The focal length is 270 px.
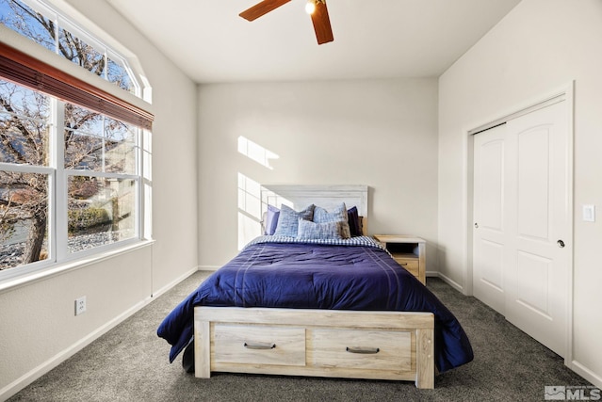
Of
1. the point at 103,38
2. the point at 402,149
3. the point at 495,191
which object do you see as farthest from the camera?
the point at 402,149

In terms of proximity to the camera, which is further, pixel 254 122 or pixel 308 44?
pixel 254 122

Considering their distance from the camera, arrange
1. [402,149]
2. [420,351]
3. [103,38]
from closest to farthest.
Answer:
[420,351]
[103,38]
[402,149]

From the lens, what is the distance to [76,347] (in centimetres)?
200

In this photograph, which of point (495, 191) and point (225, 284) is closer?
point (225, 284)

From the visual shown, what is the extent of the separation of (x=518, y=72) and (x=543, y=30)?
33 centimetres

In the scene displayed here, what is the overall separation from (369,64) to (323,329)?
3183 millimetres

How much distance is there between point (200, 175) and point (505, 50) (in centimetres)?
392

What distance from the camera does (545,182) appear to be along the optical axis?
6.98 feet

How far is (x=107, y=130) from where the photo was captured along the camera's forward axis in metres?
2.45

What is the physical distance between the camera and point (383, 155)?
3.86 meters

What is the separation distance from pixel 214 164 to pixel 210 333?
2.81 metres

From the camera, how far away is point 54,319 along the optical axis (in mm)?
1849

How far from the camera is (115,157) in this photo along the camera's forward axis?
2.56 m

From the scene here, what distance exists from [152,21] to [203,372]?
3.08 m

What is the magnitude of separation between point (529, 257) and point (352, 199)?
2033 mm

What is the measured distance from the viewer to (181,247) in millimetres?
3567

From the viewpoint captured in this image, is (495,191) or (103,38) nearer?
(103,38)

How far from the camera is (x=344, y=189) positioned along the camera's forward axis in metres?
3.83

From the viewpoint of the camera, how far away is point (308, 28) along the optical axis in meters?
2.67

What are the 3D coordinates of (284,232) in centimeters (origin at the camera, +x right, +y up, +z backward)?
(-19, -36, -312)

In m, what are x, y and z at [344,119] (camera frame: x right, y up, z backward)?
(0.63, 1.20, -3.88)

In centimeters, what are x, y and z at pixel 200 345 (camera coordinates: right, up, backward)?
(-65, -93, -171)
